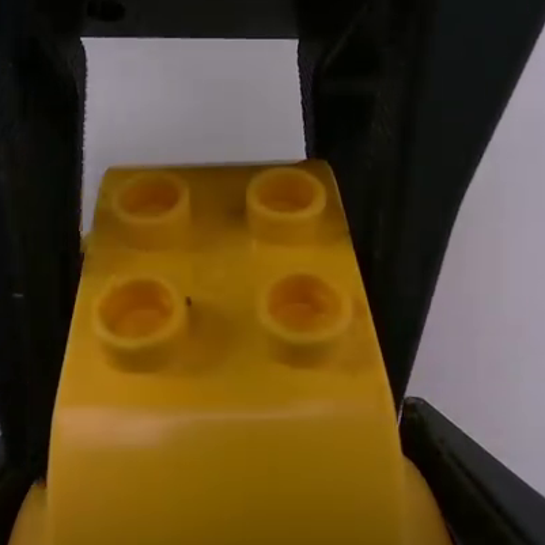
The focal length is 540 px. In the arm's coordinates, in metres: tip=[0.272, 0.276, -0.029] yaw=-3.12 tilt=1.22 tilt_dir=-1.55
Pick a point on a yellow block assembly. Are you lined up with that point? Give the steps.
Yellow block assembly: pixel (226, 417)
Where the gripper would land if lowered straight down: (229, 432)
Error right in the image: about 0.000 m
Error up in the image: about -0.019 m (as if seen from straight overhead; perspective puts the point's pixel above the landing spot)
Image right, in the arm's axes = (cos(yaw), sin(yaw)) = (cos(-3.12), sin(-3.12)) = (-1.000, -0.022)
Image up, in the arm's axes = (-sin(yaw), cos(yaw)) = (0.022, -1.000)
Move = error right * image right + error up * image up = 0.000 * (-1.000, -0.022) + (-0.019) * (0.022, -1.000) = (0.000, 0.019) m
Goal = tip + move = (0.272, 0.276) + (0.000, 0.019) = (0.272, 0.295) m
Distance to move = sqrt(0.000^2 + 0.019^2) = 0.019 m
Lined up (within 0.02 m)? 0.019 < 0.02, so yes
